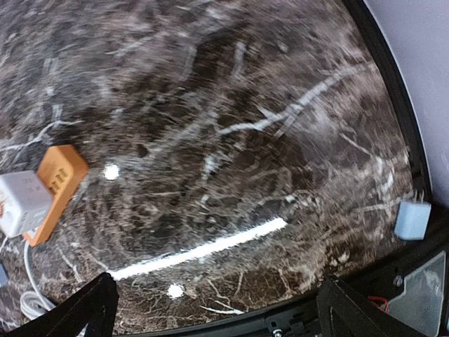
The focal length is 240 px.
Operator: my fingertips and the orange power strip, less than 13 cm apart? Return a boolean.
Robot: false
Operator: gap between jaw tips and the white plug in centimetres?
Robot: approx. 23.7 cm
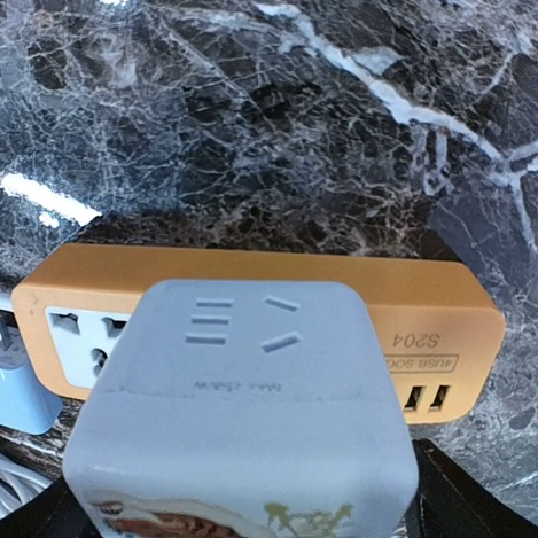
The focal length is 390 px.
Operator: my fingertips and the white adapter block @ x=240, y=414, less than 2.1 cm apart? Return a boolean.
Robot: false
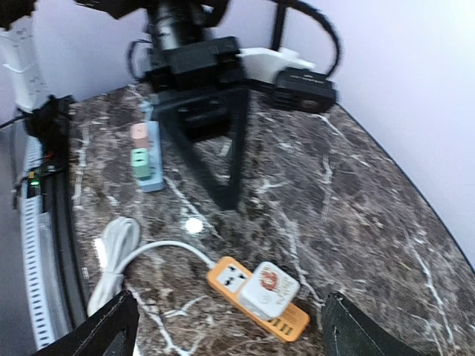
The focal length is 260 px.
Operator: my fingertips and the white plug @ x=268, y=293, less than 15 cm apart? Return a boolean.
Robot: false
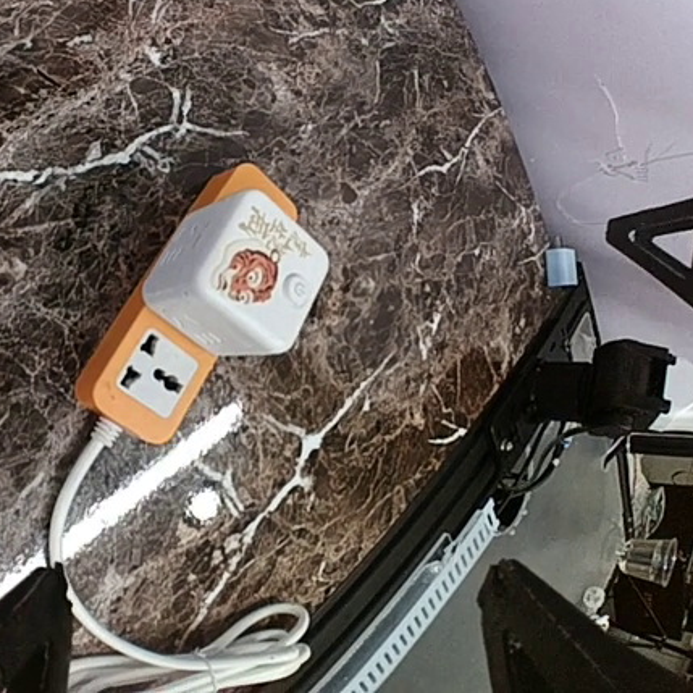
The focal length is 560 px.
Operator: my fingertips and the white adapter block @ x=239, y=273, less than 6.1 cm apart? Return a boolean.
Robot: false
